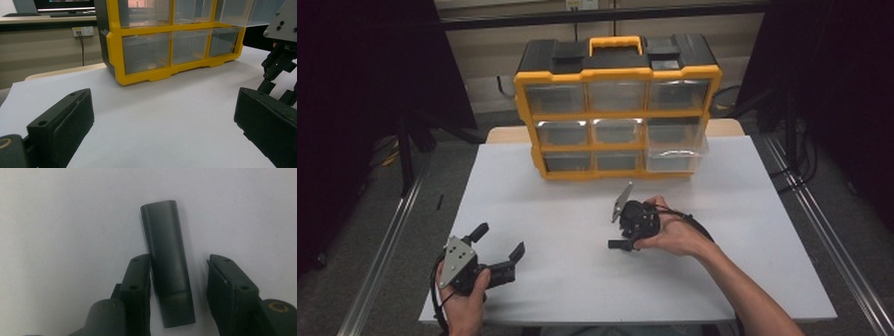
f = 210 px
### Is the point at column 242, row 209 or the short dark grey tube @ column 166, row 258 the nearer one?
short dark grey tube @ column 166, row 258

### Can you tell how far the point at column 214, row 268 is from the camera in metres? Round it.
0.08

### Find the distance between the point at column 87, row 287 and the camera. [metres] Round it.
0.11

